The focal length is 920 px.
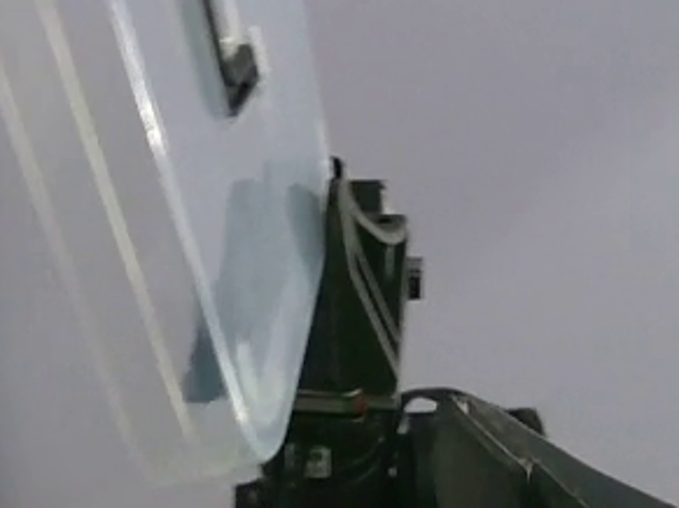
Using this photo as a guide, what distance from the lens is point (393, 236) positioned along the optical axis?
1.192ft

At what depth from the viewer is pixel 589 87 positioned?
79.0cm

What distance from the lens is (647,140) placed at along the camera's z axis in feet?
2.58

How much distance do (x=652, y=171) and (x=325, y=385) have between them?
53.8cm

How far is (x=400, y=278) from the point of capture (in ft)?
1.19

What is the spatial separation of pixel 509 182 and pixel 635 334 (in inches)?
6.39

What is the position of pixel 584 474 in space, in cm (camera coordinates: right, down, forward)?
(2.8, 2.6, 10.9)

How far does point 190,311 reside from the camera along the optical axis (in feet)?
0.61

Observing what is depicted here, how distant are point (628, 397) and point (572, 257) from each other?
125 mm

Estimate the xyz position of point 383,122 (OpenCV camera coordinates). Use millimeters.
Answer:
(36, -111, 796)

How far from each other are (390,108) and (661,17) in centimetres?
22.8

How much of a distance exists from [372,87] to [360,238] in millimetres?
471

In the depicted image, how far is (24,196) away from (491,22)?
0.43 meters

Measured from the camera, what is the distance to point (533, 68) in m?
0.79

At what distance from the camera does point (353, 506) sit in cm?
39.0

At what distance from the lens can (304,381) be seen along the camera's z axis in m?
0.33

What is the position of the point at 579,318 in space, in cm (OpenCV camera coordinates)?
(19.7, 5.4, 78.7)

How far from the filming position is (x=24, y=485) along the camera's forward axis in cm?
80.2
